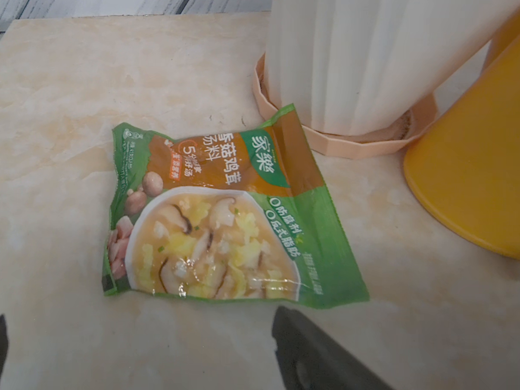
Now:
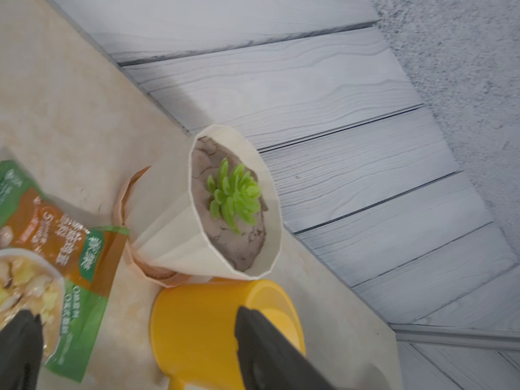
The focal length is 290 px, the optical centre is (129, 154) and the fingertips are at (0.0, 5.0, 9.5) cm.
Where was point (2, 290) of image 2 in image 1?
[186, 236]
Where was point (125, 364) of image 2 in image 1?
[427, 269]
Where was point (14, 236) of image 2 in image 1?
[164, 178]
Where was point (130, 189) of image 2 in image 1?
[264, 77]
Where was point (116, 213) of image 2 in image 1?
[265, 107]
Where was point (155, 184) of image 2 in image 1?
[285, 19]
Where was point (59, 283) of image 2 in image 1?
[247, 200]
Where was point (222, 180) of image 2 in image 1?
out of view
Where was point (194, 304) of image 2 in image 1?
[486, 117]
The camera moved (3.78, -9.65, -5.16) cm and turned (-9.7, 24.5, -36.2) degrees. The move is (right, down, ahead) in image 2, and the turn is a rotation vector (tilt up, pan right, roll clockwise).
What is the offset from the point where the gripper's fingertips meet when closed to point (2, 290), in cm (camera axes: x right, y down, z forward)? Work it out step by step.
Same point in image 1: (186, 236)
Lens distortion: small
With the camera's turn undone = (186, 236) rotated by (9.7, -24.5, 36.2) degrees = (23, 168)
Shift in y = 168 - 290 = -122 px
Pixels from centre = 168 - 154 = 14 px
Depth = (focal length * move down - pixels from centre * move ahead) / shift = (290 * (-9.65) - 14 * (-5.16)) / (-122) = (-2798.5 - (-72.24)) / (-122) = -2726.26 / (-122) = 22.3 cm
Right of the camera ~ -9.9 cm
Down from the camera ~ 9.9 cm
Offset = (right, down, depth) - fingertips = (-9.9, 9.9, 22.3) - (0.0, 5.0, 9.5) = (-9.9, 4.9, 12.8) cm
Between the fingers? no
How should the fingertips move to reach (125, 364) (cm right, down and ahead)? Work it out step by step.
Same point in image 1: (427, 269)
Lens distortion: small, but non-square pixels can throw off triangulation
Depth by eye ~ 28.7 cm
Right of the camera ~ -0.5 cm
Down from the camera ~ 19.5 cm
Offset = (right, down, depth) - fingertips = (-0.5, 19.5, 28.7) - (0.0, 5.0, 9.5) = (-0.5, 14.5, 19.2) cm
Between the fingers? no
